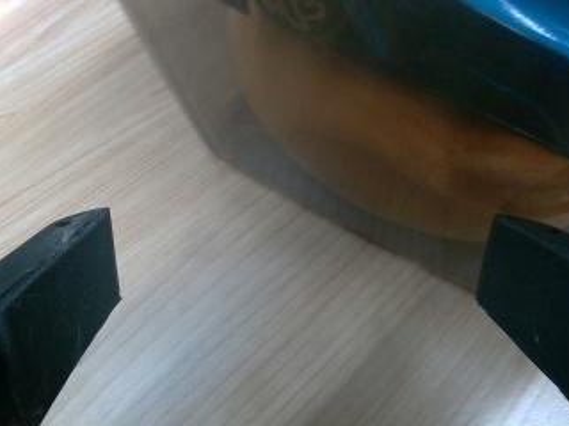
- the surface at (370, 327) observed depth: 14.2 centimetres
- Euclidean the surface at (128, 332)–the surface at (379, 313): 9.7 centimetres
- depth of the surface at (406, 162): 10.0 centimetres
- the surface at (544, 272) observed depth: 7.7 centimetres
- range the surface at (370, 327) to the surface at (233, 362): 5.2 centimetres
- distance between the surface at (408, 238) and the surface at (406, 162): 5.3 centimetres
